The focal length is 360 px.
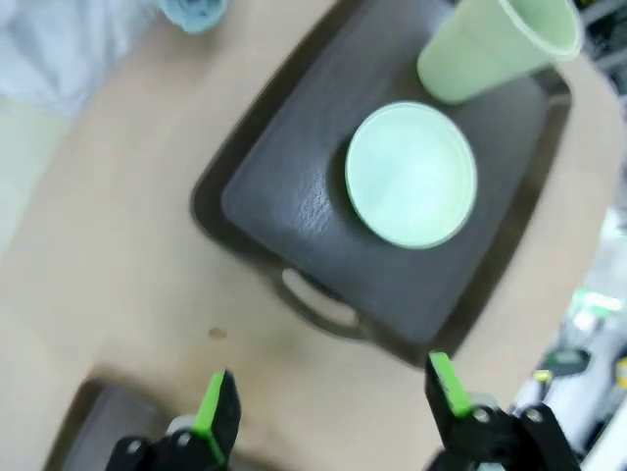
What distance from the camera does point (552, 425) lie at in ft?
0.252

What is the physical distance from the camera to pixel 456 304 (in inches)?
14.28

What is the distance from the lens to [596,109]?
1.401 ft

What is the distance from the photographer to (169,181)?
0.290 m

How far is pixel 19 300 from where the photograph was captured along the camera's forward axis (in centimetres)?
25.7

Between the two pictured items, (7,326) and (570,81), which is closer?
(7,326)

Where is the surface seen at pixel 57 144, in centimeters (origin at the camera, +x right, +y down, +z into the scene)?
(-23.0, -9.0, 26.2)

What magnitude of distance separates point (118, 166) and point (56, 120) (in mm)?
84

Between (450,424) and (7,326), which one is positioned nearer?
(450,424)

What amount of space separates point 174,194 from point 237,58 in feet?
0.458

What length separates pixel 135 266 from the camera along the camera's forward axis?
0.943 ft

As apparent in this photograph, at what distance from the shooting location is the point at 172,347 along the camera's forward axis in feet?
0.981

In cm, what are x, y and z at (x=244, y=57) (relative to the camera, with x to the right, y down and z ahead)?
(-5.9, -17.3, 29.9)

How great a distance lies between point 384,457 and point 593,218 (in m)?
0.464

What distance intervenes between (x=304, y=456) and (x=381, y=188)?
0.957ft

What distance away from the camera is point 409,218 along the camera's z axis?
0.339 meters

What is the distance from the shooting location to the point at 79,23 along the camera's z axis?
9.92 inches

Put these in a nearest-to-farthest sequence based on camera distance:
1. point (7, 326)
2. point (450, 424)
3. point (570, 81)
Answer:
point (450, 424) < point (7, 326) < point (570, 81)

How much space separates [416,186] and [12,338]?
1.436 ft

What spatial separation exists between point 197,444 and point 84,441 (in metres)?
0.308

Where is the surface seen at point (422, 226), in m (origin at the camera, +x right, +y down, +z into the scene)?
(0.115, -0.017, 0.343)

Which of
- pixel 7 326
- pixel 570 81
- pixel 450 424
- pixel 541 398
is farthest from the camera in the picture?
pixel 541 398
